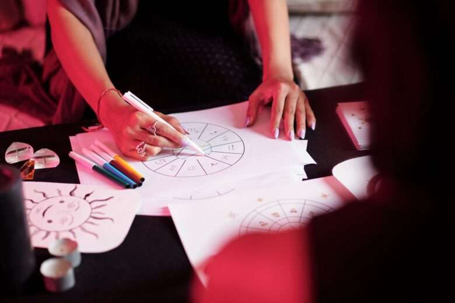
Based on this photo, what's the distance between the spot at 325,168 and the pen in hand at 154,116? (Unit: m) Just the number.
0.236
The orange marker at 121,162 is how far from the camera? (Unit: m) Just the number.
0.954
Depth reading at the spot at 159,201? (Unit: m) Just the number.
0.902
